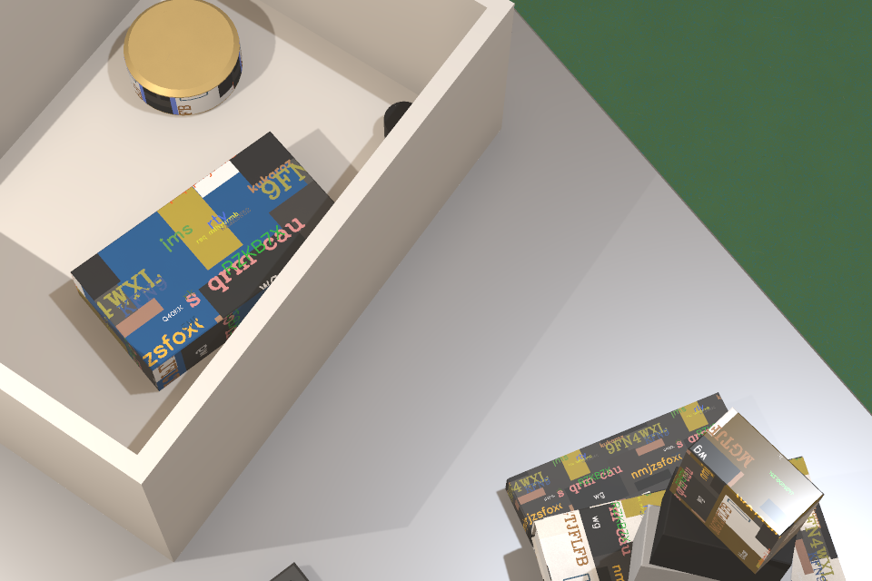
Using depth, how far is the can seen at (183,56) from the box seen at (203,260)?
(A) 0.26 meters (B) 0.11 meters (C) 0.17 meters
C
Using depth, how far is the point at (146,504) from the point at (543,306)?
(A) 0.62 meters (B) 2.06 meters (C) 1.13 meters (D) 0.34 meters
D
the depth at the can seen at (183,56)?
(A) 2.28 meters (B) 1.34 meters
B
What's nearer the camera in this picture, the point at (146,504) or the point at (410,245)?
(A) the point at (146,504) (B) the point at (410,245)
A
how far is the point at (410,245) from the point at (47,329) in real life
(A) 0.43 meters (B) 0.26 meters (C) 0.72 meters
B
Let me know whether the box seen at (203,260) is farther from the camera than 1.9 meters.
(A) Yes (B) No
B
